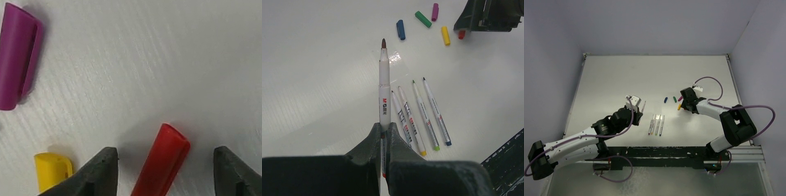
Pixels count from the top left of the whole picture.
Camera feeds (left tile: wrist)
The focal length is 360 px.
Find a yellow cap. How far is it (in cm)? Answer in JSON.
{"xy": [52, 167], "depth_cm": 14.8}
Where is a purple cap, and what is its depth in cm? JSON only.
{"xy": [15, 67], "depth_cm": 14.0}
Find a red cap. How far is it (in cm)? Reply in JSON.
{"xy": [158, 170], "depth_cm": 14.5}
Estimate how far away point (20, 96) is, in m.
0.148
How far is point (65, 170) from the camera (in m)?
0.152
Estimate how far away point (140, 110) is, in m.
0.148
